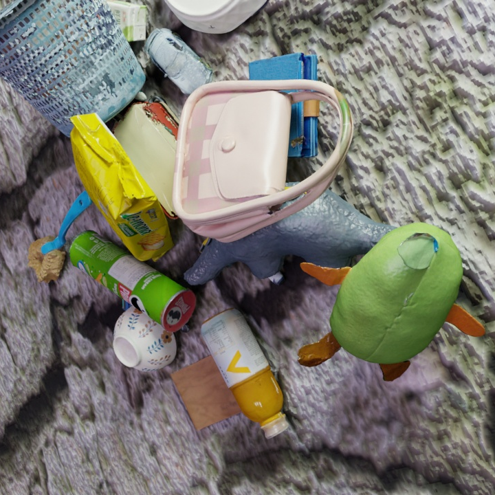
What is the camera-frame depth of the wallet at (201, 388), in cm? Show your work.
Edges: (191, 364), (219, 422)
Physical span parallel to the image plane ≈ 10.0 cm
Apparent span = √((219 - 191)² + (422 - 364)²) = 64 px
Focal length ≈ 630 px
Depth = focal length × physical span / apparent span = 630 × 10.0 / 64 = 98.4 cm
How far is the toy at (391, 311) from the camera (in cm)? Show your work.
Edges: (297, 352), (457, 293)
Physical span parallel to the image plane ≈ 19.7 cm
Apparent span = √((457 - 297)² + (352 - 293)²) = 171 px
Depth = focal length × physical span / apparent span = 630 × 19.7 / 171 = 72.6 cm
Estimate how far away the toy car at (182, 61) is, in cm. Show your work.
Edges: (150, 33), (202, 85)
Physical span parallel to the image plane ≈ 10.8 cm
Apparent span = √((202 - 150)² + (85 - 33)²) = 74 px
Depth = focal length × physical span / apparent span = 630 × 10.8 / 74 = 91.9 cm
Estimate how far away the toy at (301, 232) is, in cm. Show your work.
Edges: (190, 285), (362, 213)
Physical span parallel to the image plane ≈ 24.3 cm
Apparent span = √((362 - 190)² + (285 - 213)²) = 186 px
Depth = focal length × physical span / apparent span = 630 × 24.3 / 186 = 82.3 cm
